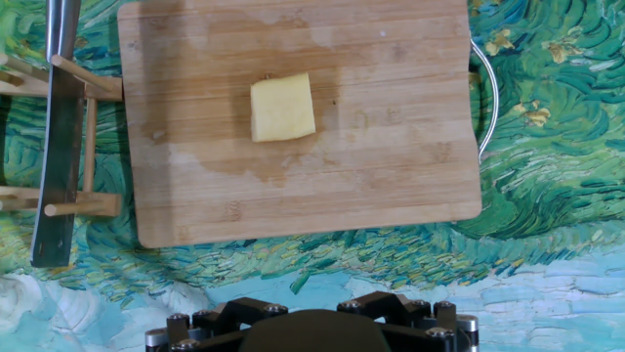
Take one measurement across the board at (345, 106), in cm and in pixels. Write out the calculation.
Physical size ~ 33.3 cm
Endpoints: (128, 126), (467, 96)
Size in the image = sqrt((467 - 128)**2 + (126 - 96)**2) = 340 px
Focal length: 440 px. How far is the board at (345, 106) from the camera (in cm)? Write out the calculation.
Distance from the camera = focal length * physical size / size in the image = 440 * 33.3 / 340 = 43.1 cm
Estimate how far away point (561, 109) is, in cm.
45.4
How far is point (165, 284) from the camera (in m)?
0.439
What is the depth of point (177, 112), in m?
0.429
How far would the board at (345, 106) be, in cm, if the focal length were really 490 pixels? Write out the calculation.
Distance from the camera = focal length * physical size / size in the image = 490 * 33.3 / 340 = 48.0 cm
